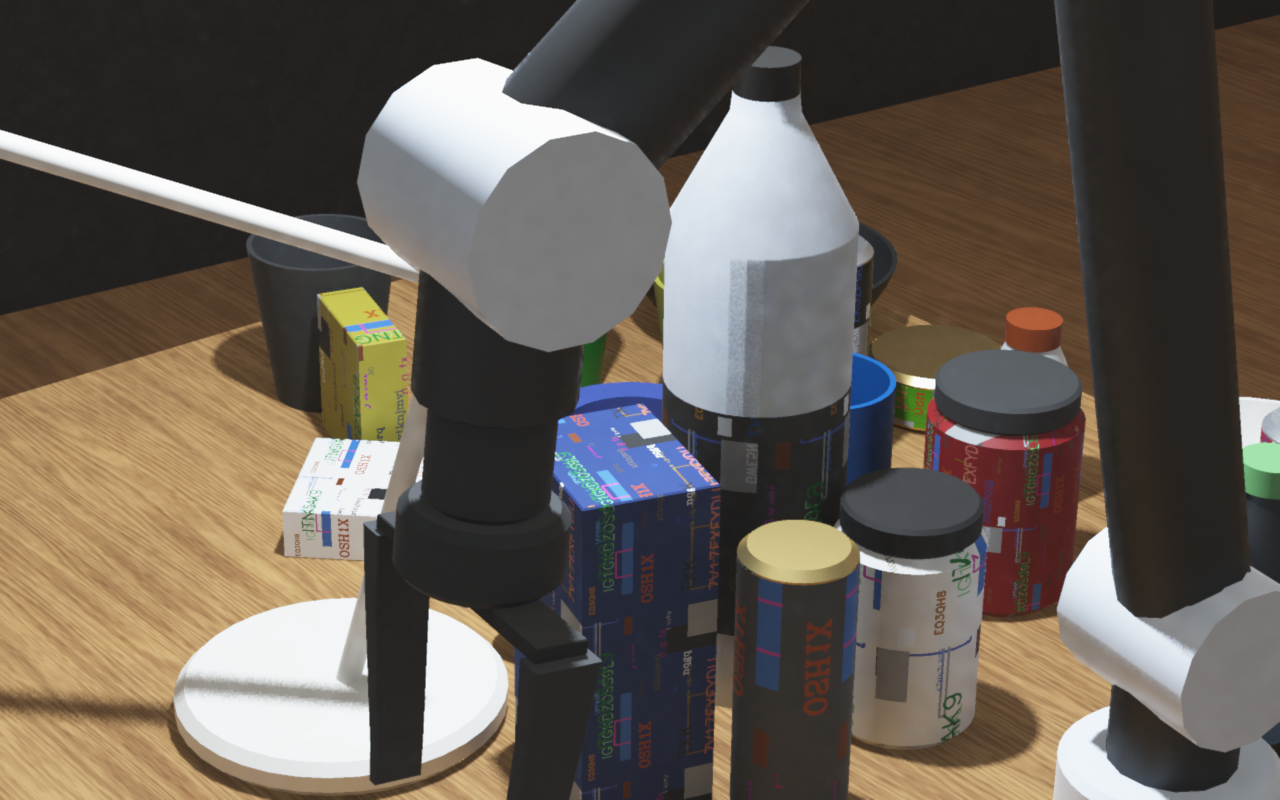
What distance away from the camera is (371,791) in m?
1.232

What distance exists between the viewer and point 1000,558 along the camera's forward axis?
1361 mm

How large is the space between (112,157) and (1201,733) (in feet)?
9.922

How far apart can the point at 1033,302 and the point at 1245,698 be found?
2910mm

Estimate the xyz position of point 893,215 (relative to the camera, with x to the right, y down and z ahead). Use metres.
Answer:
(0.403, -0.293, 4.335)

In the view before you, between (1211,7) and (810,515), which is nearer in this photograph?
(1211,7)

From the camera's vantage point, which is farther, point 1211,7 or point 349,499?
point 349,499

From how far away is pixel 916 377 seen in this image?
1.557m

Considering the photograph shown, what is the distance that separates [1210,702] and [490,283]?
0.425 m

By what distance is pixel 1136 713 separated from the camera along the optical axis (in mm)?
1174

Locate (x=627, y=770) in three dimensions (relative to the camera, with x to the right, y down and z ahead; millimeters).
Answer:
(-5, 163, 1197)

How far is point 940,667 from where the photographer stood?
1248 millimetres

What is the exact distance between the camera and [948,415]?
1350 millimetres

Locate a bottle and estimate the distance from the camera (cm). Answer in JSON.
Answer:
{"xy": [761, 322], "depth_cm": 121.3}

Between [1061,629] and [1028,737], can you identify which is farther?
[1028,737]

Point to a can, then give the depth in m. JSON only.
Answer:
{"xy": [794, 662], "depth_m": 1.165}

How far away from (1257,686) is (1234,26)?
4257 mm

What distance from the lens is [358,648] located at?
1.275m

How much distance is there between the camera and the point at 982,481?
1345 millimetres
